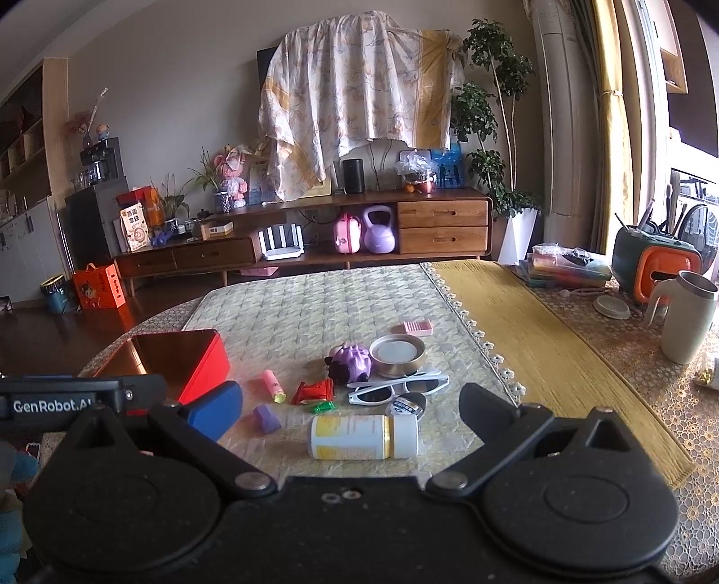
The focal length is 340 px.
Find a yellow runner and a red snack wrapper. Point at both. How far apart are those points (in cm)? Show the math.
Yellow runner: pixel (530, 341), depth: about 46.3 cm
Red snack wrapper: pixel (314, 390), depth: about 38.7 cm
Offset across the image: about 32.3 cm
Depth offset = 46.3 - 38.7 = 7.6 cm
Distance = sqrt(offset across the image^2 + depth offset^2) = sqrt(32.3^2 + 7.6^2) = 33.2 cm
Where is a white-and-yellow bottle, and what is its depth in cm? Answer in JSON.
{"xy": [364, 437], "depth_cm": 28.8}
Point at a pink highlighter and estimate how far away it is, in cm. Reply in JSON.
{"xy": [272, 383], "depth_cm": 41.5}
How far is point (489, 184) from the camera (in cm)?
172.4
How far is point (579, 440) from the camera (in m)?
0.06
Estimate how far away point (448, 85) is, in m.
1.53
